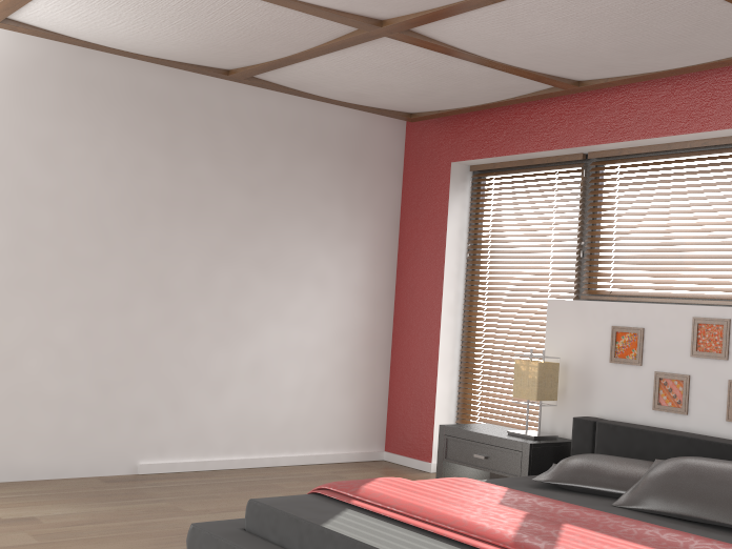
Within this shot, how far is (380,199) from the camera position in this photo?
6.61 meters

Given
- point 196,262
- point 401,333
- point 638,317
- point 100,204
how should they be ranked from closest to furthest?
point 638,317 → point 100,204 → point 196,262 → point 401,333

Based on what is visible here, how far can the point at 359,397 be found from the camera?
6522 mm

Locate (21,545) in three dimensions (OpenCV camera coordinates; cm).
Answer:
(-143, 112, 381)

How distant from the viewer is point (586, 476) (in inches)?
165

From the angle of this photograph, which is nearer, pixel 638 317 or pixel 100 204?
pixel 638 317

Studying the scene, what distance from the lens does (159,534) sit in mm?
4142

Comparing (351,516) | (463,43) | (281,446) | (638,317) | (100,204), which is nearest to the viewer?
(351,516)

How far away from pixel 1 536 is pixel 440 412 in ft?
10.4

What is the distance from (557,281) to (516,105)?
1.14m

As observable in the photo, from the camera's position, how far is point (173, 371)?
5.63 m

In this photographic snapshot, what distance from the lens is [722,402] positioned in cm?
457

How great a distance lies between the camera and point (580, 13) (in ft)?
12.7

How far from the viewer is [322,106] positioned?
20.7 feet

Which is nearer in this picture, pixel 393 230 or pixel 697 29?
pixel 697 29

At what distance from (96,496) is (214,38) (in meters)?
2.41

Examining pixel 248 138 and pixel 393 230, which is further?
pixel 393 230

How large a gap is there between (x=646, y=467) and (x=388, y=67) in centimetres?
237

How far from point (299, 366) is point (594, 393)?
2.00 m

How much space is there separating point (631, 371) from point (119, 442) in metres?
2.93

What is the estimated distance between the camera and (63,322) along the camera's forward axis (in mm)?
5206

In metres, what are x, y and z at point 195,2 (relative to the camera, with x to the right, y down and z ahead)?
(-0.74, -1.18, 4.04)

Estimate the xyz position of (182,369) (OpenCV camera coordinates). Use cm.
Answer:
(-112, 58, 567)
